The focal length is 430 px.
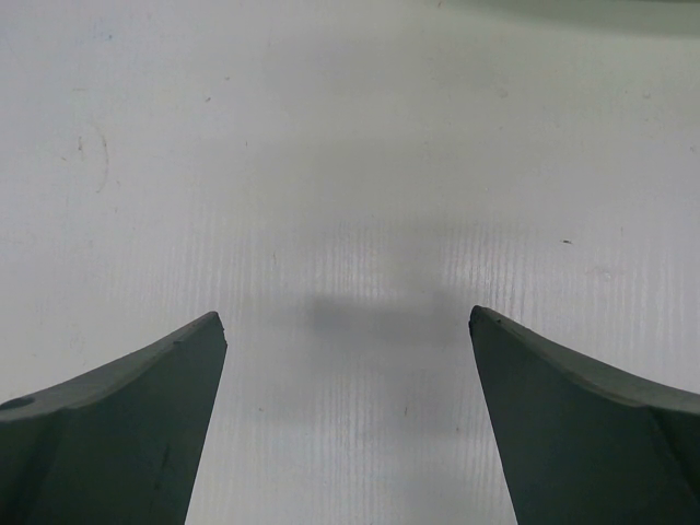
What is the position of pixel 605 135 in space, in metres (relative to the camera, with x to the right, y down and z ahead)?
(0.132, -0.069, 0.219)

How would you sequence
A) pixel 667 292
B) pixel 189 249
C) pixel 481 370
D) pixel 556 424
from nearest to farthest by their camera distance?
pixel 556 424 < pixel 481 370 < pixel 667 292 < pixel 189 249

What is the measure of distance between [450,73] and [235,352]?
0.641 feet

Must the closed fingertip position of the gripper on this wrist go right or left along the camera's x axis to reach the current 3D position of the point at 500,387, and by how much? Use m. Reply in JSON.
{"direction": "right", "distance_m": 0.043}

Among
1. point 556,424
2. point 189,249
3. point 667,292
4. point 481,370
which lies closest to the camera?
point 556,424

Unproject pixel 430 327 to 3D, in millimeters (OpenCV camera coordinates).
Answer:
(41, 32, 224)

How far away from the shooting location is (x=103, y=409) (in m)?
0.076

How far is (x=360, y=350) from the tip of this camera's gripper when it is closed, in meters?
0.083

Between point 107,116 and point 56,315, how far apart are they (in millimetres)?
126

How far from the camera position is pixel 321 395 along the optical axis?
9.03 inches

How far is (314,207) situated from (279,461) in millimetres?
141

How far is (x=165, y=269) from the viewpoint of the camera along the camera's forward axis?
247 millimetres

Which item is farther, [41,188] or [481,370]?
[41,188]

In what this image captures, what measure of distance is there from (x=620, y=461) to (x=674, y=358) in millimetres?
184

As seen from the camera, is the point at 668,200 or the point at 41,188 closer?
the point at 668,200

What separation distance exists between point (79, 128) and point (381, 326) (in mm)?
224

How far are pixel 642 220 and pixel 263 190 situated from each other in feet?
0.662

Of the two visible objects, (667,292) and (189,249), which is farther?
(189,249)

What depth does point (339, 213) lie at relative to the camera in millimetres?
235

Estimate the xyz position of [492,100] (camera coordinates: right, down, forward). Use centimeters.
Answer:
(7.6, -9.1, 22.8)

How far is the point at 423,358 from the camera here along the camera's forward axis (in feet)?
0.734

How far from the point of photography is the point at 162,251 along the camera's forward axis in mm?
248

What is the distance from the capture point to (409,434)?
22.2 centimetres

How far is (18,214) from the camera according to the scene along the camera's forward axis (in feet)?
0.864

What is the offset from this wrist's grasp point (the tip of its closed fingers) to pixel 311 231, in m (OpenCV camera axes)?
(-0.022, -0.038, 0.087)

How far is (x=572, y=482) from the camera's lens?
8.2cm

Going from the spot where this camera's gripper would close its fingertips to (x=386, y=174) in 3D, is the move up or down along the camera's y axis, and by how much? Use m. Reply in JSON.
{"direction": "up", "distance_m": 0.069}
